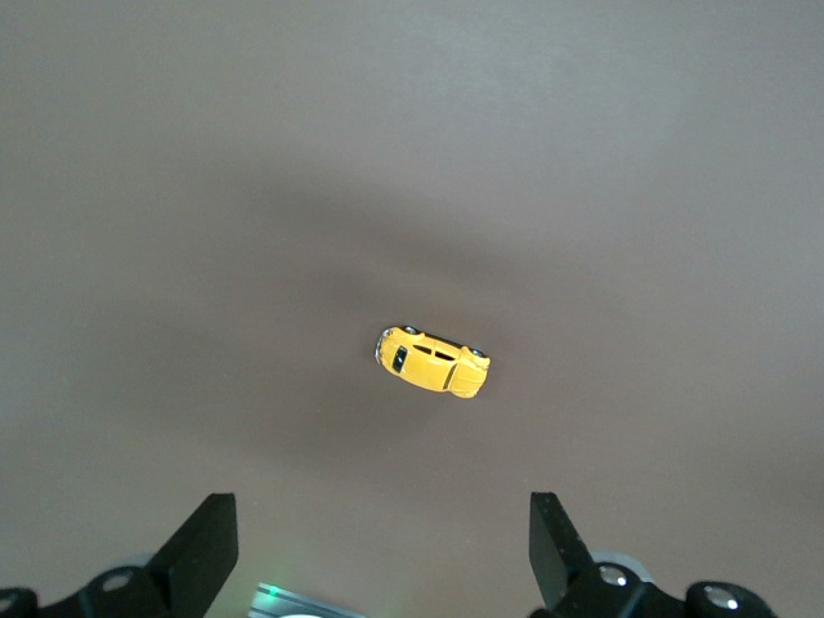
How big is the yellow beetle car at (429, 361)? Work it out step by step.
True size ≈ 10.9 cm
Endpoints: (377, 343), (484, 380)
Apparent size = √((484 - 377)² + (380 - 343)²) = 113 px
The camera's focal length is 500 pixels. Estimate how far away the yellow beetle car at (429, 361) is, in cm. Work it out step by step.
Distance from the camera = focal length · true size / apparent size = 500 · 10.9 / 113 = 48.2 cm
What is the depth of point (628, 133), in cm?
41.4
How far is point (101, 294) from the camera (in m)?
0.491
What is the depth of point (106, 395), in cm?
53.3
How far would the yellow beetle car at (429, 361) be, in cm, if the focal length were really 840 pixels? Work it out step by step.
Distance from the camera = focal length · true size / apparent size = 840 · 10.9 / 113 = 81.0 cm
